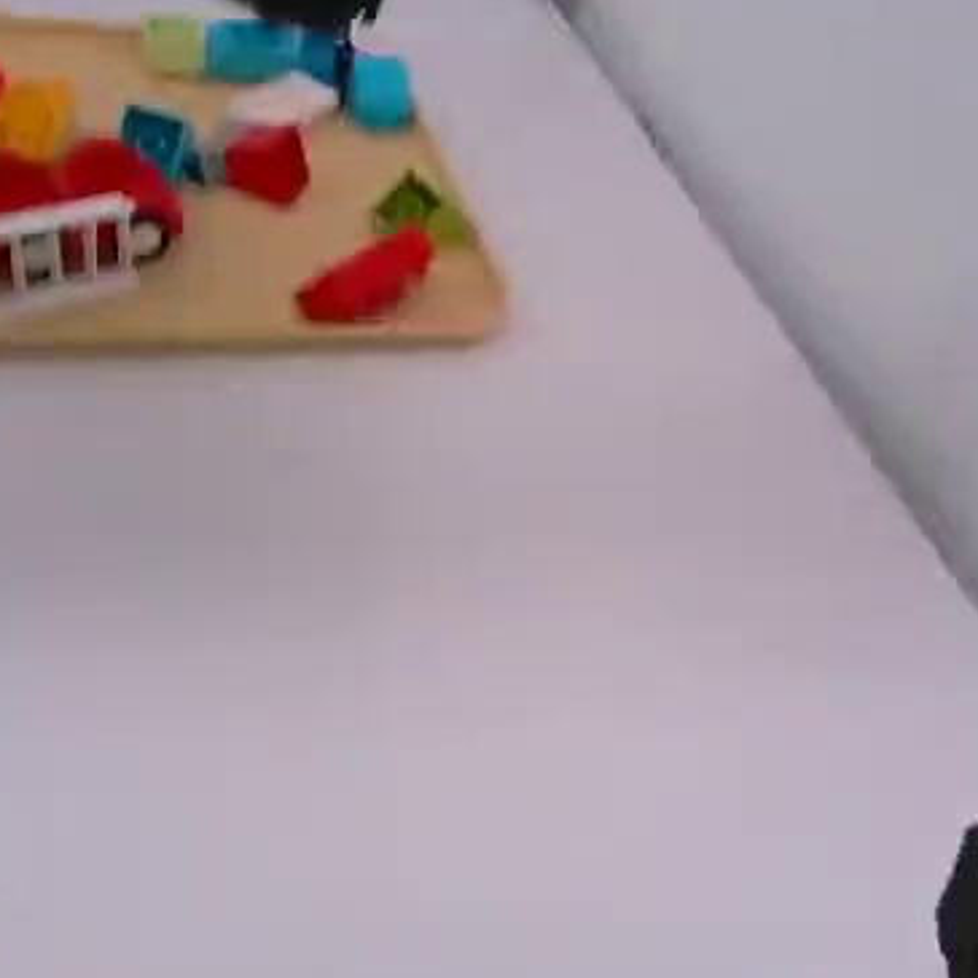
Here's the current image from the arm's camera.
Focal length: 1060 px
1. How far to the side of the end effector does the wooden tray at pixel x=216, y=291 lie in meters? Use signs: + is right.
-0.108
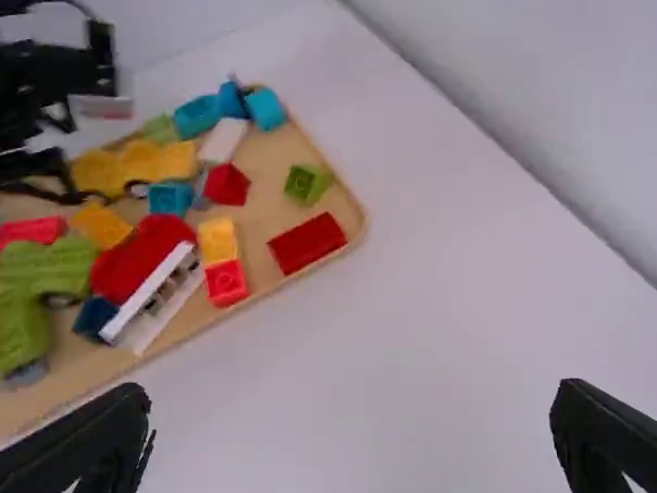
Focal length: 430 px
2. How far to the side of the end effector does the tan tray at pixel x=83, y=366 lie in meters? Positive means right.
-0.229
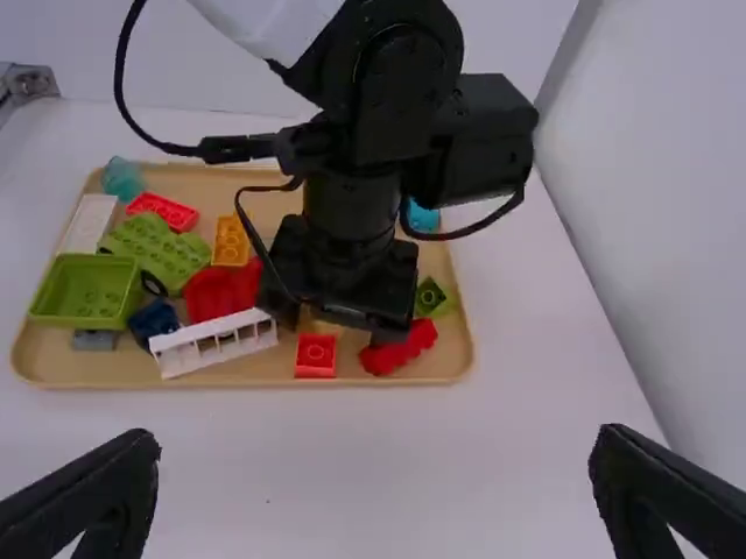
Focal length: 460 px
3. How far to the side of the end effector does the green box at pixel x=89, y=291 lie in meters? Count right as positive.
-0.241
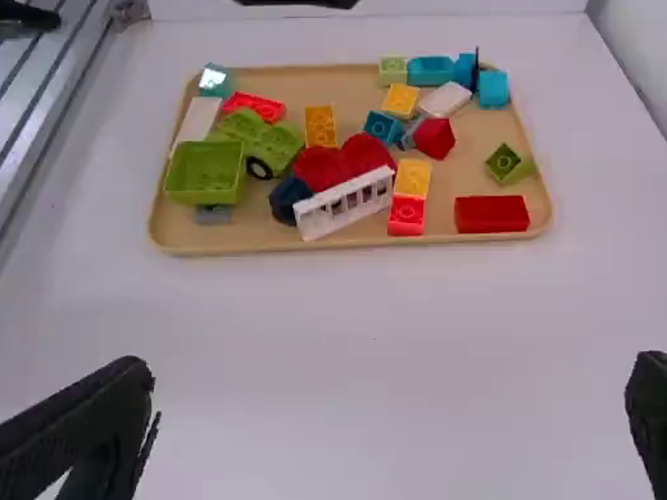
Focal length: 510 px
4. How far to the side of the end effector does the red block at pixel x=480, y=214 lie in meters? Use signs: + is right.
+0.081
